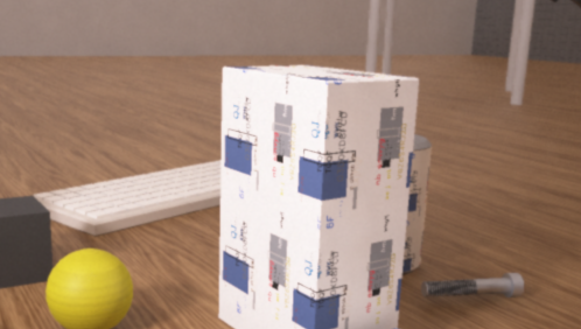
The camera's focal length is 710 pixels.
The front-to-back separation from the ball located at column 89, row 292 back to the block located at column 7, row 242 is 9 cm.
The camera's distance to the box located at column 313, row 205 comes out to 39 cm.
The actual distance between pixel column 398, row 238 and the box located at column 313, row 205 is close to 7 cm.
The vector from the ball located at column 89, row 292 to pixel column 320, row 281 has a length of 14 cm.
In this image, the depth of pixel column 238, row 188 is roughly 45 cm.
